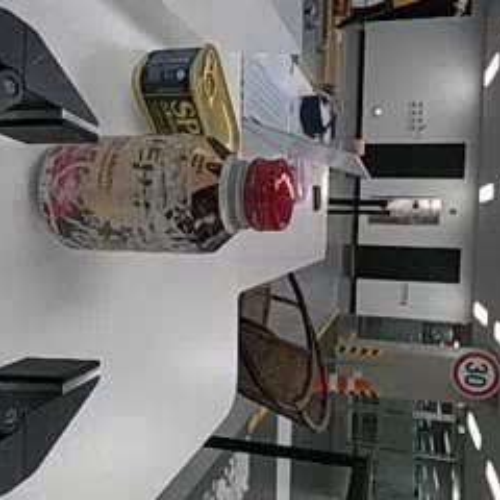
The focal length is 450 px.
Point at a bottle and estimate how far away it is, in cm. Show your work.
Location: (148, 192)
Edges: (38, 193), (294, 193)
Apparent span = 294 - 38 = 256 px
Actual span ~ 13.4 cm
Depth = focal length * actual span / apparent span = 450 * 13.4 / 256 = 23.6 cm
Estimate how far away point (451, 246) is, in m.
8.018
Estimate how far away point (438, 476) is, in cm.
747.2
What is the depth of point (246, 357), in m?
1.119
